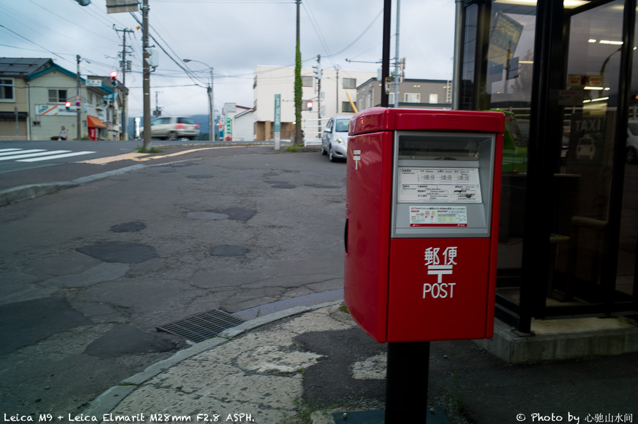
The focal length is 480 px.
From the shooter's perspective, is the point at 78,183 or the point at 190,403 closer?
the point at 190,403

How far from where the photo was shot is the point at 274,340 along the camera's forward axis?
13.5 feet

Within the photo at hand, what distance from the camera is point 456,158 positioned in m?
2.33

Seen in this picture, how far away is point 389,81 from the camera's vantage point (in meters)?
10.0

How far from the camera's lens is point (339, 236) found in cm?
793

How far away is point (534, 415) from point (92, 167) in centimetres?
1325

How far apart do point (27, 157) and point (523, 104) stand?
15947 mm

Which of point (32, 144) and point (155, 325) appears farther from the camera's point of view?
point (32, 144)

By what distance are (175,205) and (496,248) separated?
805 centimetres

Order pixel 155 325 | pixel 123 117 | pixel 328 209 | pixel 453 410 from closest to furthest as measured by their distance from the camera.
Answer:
pixel 453 410 < pixel 155 325 < pixel 328 209 < pixel 123 117

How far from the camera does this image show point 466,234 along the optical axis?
7.38ft

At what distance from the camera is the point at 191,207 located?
369 inches

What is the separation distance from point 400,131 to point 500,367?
7.51ft

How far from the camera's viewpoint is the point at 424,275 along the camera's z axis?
88.1 inches

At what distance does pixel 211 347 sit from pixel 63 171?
10482 mm

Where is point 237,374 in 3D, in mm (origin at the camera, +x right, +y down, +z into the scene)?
(-600, 1199, 3525)

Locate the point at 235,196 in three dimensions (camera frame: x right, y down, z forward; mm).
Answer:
(-1832, -351, 10523)

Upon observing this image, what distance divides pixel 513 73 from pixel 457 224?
2451 mm

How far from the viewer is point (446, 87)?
153ft

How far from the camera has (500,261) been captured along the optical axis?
14.0 ft

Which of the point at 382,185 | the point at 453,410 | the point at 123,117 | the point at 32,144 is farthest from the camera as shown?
the point at 123,117

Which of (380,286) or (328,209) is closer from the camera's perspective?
(380,286)

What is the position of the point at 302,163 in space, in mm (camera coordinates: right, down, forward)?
(-568, -1692, 16688)
